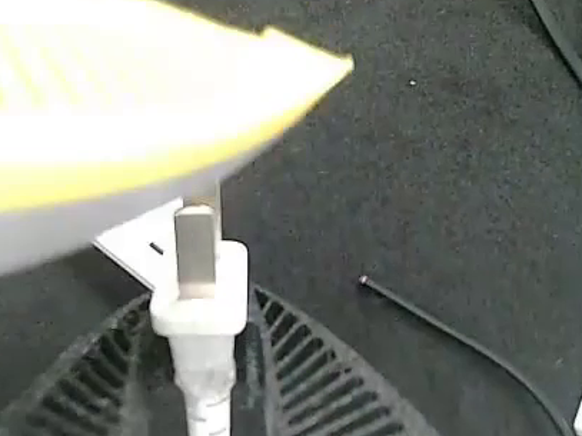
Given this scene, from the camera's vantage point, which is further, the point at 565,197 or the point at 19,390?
the point at 565,197

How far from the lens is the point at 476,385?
0.229m

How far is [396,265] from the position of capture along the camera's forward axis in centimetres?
22.8

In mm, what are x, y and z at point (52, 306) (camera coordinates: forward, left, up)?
(195, 73, -27)

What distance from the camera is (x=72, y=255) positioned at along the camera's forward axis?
199 mm

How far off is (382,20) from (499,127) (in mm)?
59

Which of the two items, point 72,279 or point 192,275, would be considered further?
point 72,279

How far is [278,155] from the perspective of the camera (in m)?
0.222

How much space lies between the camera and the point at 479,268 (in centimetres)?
23.7

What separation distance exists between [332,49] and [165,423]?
0.459ft

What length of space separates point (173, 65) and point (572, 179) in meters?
0.225

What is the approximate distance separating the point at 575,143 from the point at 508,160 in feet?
0.099

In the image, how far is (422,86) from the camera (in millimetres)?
242

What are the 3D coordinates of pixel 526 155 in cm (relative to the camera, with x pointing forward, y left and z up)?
(25.0, -8.8, 2.4)

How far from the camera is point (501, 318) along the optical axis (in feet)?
0.774

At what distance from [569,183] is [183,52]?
0.724 ft

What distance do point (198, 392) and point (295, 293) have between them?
0.101 meters

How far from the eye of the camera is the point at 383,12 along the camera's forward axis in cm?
24.3

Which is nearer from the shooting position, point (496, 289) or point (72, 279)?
point (72, 279)

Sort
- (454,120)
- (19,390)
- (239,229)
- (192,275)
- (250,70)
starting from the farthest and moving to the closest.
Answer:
(454,120) → (239,229) → (19,390) → (192,275) → (250,70)

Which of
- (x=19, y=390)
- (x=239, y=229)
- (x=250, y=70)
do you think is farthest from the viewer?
(x=239, y=229)

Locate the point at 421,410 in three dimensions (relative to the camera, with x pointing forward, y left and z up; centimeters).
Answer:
(22.2, -4.4, -6.5)

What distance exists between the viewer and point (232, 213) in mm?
215
